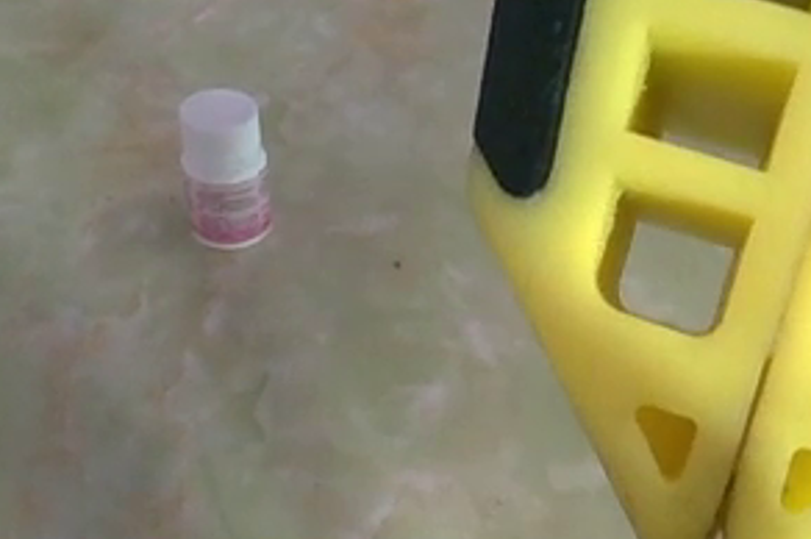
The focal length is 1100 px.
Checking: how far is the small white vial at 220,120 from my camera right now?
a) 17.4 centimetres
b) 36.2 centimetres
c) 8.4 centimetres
b
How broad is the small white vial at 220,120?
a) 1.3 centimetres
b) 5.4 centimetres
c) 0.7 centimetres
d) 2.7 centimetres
d
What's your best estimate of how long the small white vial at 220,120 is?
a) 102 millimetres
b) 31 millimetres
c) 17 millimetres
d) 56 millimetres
d
